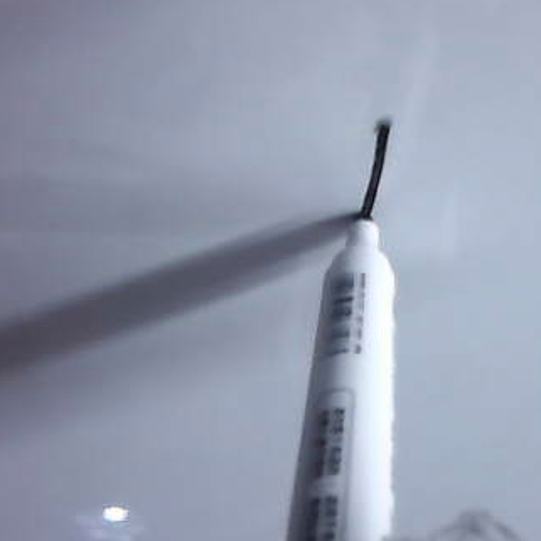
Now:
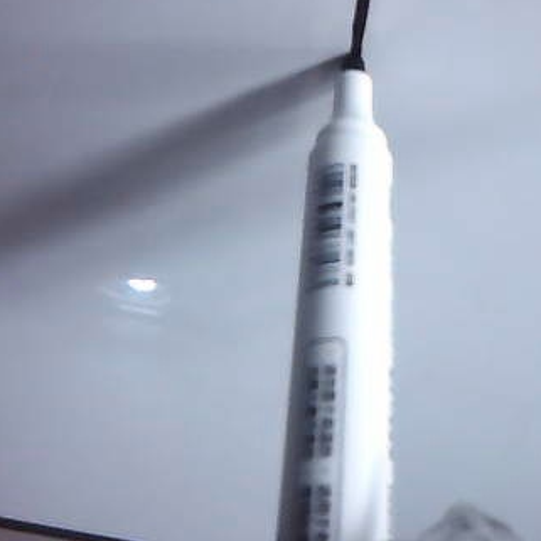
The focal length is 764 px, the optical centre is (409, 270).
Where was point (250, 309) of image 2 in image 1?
out of view
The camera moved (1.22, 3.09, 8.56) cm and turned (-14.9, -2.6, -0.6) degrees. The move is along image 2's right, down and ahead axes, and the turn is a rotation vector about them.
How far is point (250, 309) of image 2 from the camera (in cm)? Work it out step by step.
In image 1: out of view, so can't triangulate
Depth ≈ 23.0 cm
